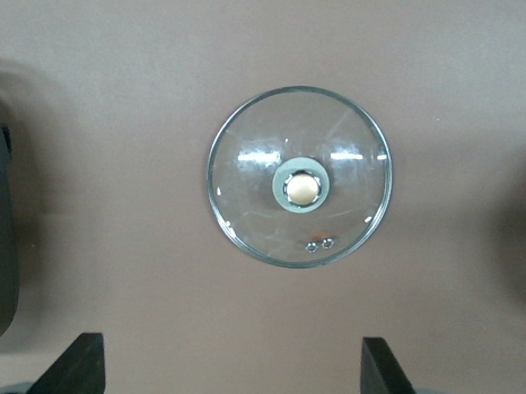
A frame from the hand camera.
Fingertips to the lid near (298, 165), what's the distance? No need to be exact.
Around 387 mm.
